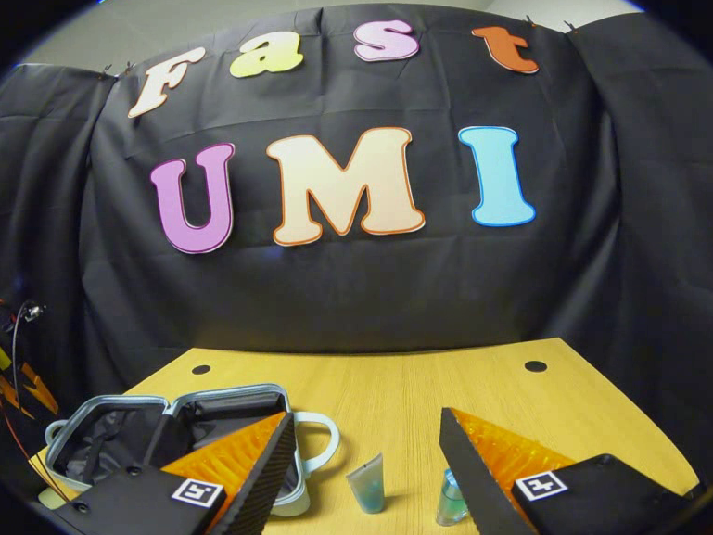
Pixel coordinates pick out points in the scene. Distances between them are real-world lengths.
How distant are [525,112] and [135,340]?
1.470m

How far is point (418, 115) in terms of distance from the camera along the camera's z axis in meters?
0.669

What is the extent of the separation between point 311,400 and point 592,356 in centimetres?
86.4

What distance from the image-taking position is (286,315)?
744 millimetres

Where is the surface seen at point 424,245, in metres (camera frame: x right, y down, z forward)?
(0.161, -0.062, 0.688)

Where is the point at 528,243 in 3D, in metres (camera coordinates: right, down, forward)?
(0.439, -0.078, 0.658)

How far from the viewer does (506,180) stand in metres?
0.649

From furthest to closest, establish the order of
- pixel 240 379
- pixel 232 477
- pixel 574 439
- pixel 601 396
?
pixel 240 379
pixel 601 396
pixel 574 439
pixel 232 477

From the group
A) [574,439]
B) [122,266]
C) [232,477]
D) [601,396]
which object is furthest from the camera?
[122,266]

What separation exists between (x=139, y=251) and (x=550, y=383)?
1168 millimetres

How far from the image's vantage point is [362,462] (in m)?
0.367

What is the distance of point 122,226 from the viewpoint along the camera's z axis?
2.361 ft

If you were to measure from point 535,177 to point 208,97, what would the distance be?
3.144ft

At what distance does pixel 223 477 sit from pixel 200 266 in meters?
0.765

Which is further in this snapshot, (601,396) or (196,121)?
(196,121)

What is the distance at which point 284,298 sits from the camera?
0.736 m

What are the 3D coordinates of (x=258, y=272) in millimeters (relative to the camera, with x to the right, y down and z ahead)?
(-253, 11, 727)

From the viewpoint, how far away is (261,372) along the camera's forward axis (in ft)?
2.229

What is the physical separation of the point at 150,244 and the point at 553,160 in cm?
117.7

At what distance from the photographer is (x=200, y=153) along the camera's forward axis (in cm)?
65.7

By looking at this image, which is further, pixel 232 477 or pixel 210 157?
pixel 210 157

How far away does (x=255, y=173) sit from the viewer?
69.0cm

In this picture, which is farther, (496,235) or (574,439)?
(496,235)
